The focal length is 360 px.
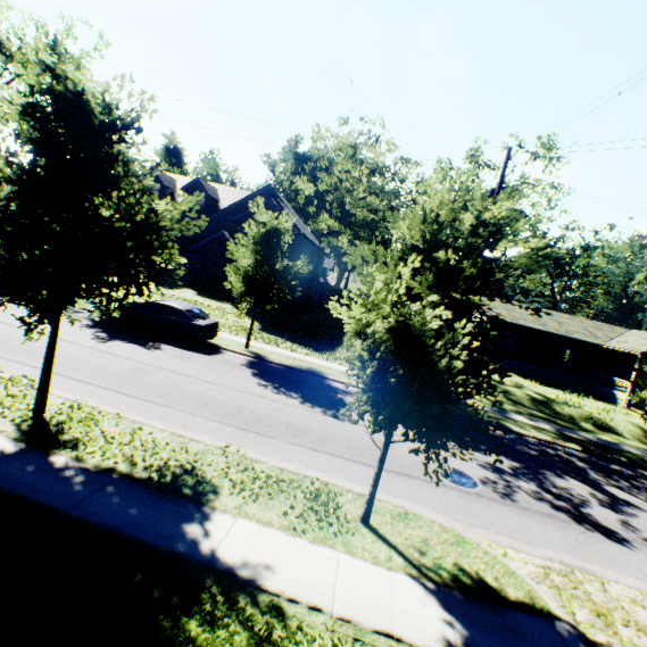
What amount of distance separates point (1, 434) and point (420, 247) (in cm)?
830

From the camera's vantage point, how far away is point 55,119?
6411mm

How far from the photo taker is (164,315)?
16.7 meters

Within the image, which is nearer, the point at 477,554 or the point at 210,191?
the point at 477,554

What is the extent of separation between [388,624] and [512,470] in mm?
8367

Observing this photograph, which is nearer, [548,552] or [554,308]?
[548,552]

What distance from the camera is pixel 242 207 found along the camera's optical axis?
35854 millimetres

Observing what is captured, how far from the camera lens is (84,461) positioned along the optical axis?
6603 mm

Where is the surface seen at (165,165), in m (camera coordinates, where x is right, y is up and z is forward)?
(-28.36, 28.48, 64.85)

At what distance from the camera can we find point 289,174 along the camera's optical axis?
240 ft

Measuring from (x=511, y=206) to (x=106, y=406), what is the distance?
9.88 metres

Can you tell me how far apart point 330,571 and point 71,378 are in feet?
28.6

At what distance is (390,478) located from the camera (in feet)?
29.7

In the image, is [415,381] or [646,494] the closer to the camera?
[415,381]

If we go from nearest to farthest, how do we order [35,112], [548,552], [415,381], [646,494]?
[415,381]
[35,112]
[548,552]
[646,494]

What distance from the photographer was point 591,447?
16.2 m

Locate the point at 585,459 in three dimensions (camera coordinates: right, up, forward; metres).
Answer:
(10.41, -5.41, 14.55)

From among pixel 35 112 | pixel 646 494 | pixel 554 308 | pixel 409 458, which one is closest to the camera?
pixel 35 112

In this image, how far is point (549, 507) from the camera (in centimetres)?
955

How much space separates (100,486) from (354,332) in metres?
4.87

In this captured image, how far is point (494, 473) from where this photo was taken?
35.6ft

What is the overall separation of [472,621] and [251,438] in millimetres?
5788

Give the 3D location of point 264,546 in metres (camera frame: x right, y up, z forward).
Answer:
(-0.90, -3.41, 5.68)
